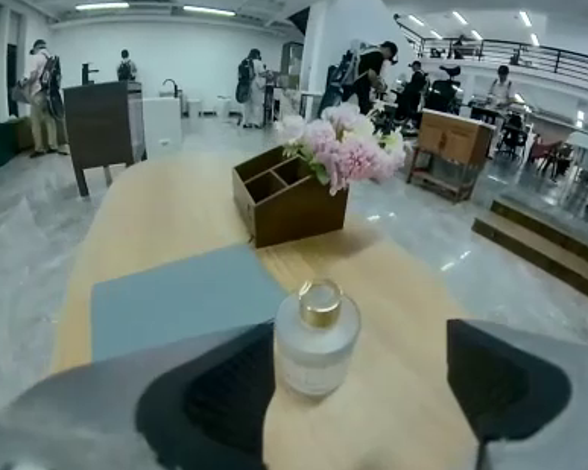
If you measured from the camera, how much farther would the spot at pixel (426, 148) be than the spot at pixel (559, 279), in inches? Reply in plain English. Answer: The difference in camera distance, the spot at pixel (426, 148) minus the spot at pixel (559, 279), is 35.1 inches.
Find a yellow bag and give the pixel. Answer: No yellow bag in view, so I can't say.
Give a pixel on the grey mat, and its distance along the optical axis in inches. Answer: (183, 297), 10.8 inches
